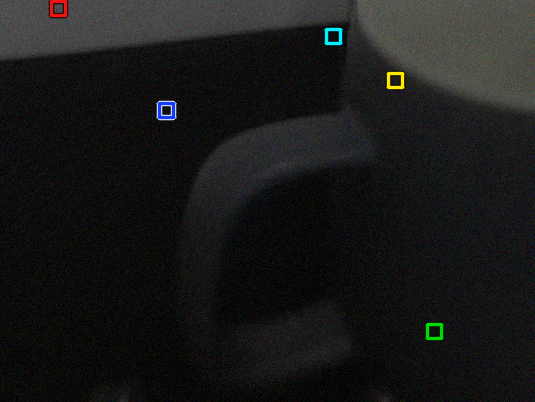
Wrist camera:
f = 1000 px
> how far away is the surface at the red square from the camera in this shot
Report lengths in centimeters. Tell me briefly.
I'd say 33.3 cm.
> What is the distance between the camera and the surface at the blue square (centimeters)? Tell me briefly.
I'd say 30.2 cm.
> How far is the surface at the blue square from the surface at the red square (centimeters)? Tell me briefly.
Roughly 6.2 cm.
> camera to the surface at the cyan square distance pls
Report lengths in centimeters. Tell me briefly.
33.1 cm from the camera.
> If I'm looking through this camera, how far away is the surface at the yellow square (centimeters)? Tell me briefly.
16.3 cm from the camera.
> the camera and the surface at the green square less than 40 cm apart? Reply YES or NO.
YES
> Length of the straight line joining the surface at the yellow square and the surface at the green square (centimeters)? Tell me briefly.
Estimated: 4.5 cm.
